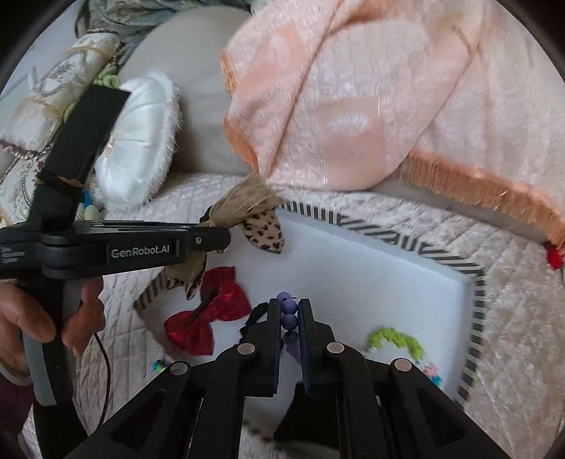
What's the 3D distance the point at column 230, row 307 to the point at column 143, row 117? I'd say 44 cm.
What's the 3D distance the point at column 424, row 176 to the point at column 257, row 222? I'd say 24 cm.
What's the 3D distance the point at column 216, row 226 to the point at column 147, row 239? I'd say 9 cm.
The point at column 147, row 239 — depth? Around 9 cm.
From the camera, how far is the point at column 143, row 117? I'd say 33 cm.
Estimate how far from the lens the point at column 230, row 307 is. Around 21 cm.
